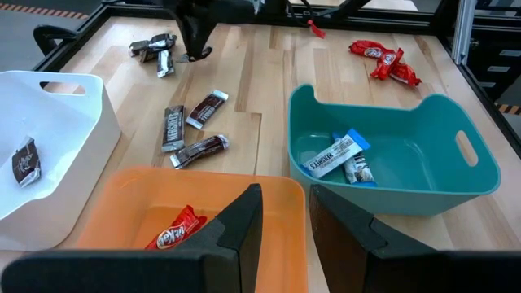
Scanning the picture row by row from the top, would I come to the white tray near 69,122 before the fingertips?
Yes

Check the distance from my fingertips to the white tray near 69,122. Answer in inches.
15.1 inches

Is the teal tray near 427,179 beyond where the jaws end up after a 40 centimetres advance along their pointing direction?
No

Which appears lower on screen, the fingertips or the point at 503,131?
The fingertips

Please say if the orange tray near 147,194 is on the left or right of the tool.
Left

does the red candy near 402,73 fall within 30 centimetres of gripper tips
No

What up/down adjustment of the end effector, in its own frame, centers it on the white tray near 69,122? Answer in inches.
Down: 1.4 inches

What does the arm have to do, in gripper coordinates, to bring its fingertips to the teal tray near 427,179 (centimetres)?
Right: 19.6 centimetres, down: 9.3 centimetres, forward: 20.1 centimetres

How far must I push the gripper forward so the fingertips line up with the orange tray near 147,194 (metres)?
0.154 metres

